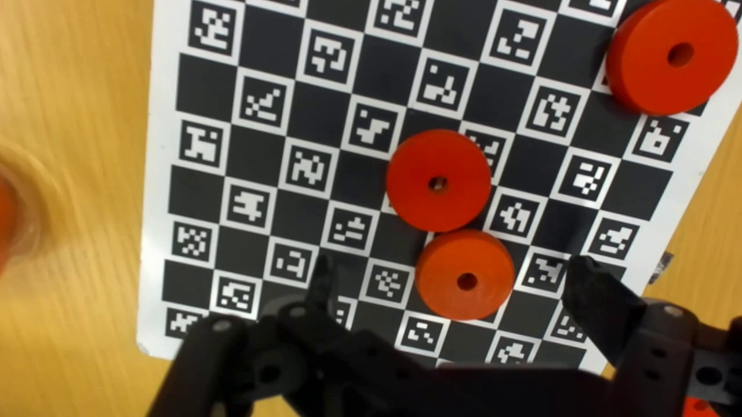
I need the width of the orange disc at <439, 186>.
0.036 meters

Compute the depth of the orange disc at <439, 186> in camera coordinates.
0.156 meters

